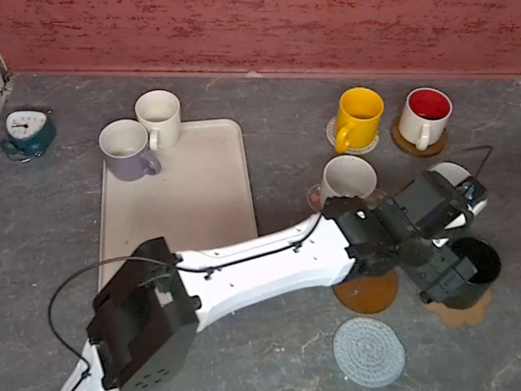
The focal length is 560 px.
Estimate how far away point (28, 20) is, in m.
1.170
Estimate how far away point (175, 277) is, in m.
0.508
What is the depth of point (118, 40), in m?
1.205
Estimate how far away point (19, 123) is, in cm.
109.9
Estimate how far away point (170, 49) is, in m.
1.217
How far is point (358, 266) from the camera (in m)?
0.581
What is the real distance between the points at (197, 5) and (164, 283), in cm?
70.6
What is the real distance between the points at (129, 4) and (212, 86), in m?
0.249
